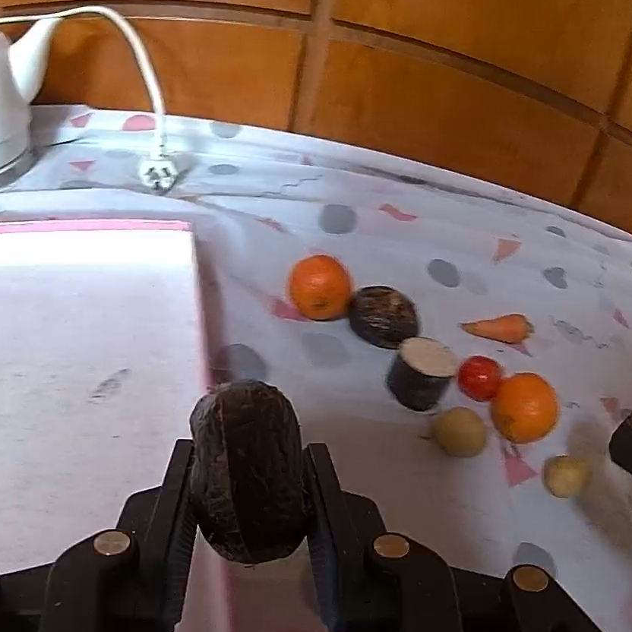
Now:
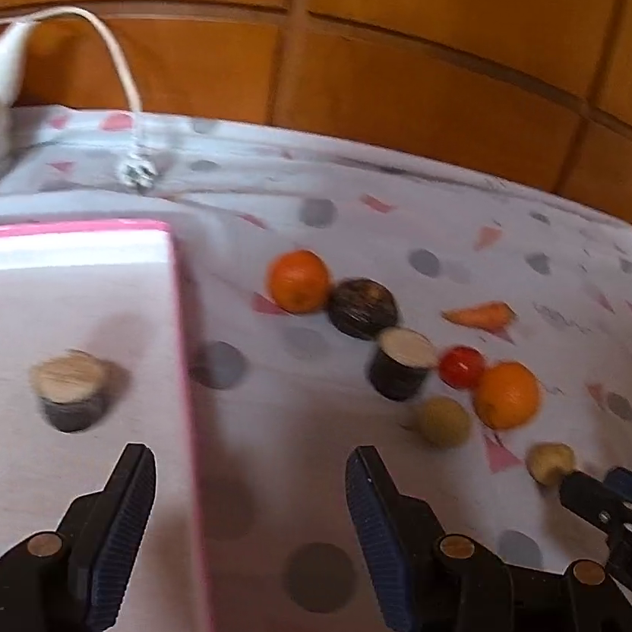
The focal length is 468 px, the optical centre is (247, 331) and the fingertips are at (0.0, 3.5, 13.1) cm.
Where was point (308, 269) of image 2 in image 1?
[328, 275]
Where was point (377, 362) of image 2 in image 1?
[397, 371]
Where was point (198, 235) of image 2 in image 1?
[219, 238]
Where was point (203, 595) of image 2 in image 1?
[222, 599]
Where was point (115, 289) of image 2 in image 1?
[135, 289]
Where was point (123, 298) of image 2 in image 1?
[143, 298]
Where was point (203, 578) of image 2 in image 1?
[223, 582]
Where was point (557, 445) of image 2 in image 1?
[573, 459]
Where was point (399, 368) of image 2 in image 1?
[419, 377]
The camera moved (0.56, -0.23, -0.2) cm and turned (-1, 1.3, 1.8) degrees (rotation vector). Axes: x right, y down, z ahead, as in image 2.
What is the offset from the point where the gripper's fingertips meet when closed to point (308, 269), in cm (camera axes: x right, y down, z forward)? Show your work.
In image 1: (328, 275)
Lens distortion: small
Without the rotation = (328, 275) rotated by (1, -1.3, -1.8) degrees = (315, 265)
Disparity in x = 315 - 308 = 7 px, too small to triangulate
Estimated depth ≈ 27.2 cm
Right of the camera = (x - centre x) × depth / focal length = (308 - 247) × 27.2 / 468 = 3.5 cm
Down from the camera = (y - centre y) × depth / focal length = (269 - 331) × 27.2 / 468 = -3.6 cm
From the fingertips = (right, down, depth) - fingertips = (3.5, -3.6, 27.2) - (0.0, 3.5, 13.1) = (3.5, -7.1, 14.1) cm
Would closing now pinch that exact spot? no
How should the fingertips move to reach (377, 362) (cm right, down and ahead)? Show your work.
In image 1: (397, 371)
Lens distortion: small
Without the rotation = (397, 371) rotated by (1, -1.3, -1.8) degrees = (386, 358)
Disparity in x = 386 - 377 = 9 px, too small to triangulate
Estimated depth ≈ 24.8 cm
Right of the camera ≈ 7.1 cm
Down from the camera ≈ 1.7 cm
From the fingertips = (right, down, depth) - fingertips = (7.1, 1.7, 24.8) - (0.0, 3.5, 13.1) = (7.1, -1.8, 11.7) cm
Would closing now pinch that exact spot? no
